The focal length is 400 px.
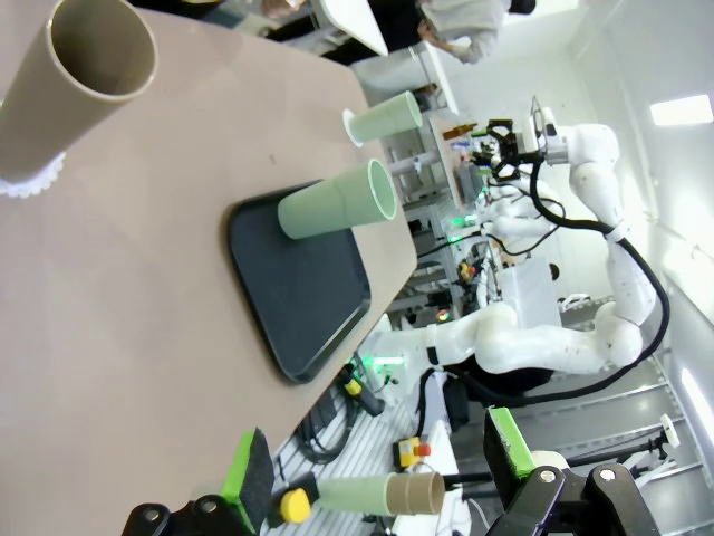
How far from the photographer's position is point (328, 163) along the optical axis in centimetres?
78.6

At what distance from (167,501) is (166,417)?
0.09 metres

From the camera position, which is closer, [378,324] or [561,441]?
[378,324]

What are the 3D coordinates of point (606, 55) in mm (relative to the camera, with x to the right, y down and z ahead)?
(2452, -2154, 3027)

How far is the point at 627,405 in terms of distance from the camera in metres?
3.18

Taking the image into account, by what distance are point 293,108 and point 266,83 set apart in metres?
0.08

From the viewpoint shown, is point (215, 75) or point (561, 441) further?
point (561, 441)

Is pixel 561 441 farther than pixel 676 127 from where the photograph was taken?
Yes

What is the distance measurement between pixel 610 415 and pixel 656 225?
190.3 centimetres

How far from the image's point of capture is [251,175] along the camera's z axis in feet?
1.82

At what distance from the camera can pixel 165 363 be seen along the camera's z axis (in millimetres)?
365

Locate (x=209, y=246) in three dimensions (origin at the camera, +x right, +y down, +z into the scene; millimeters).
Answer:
(-172, -34, 455)

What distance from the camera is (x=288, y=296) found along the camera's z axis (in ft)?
1.89

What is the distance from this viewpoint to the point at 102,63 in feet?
0.73

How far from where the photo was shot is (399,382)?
3.564 ft

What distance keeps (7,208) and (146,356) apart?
0.622ft

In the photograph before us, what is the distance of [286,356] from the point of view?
538 mm
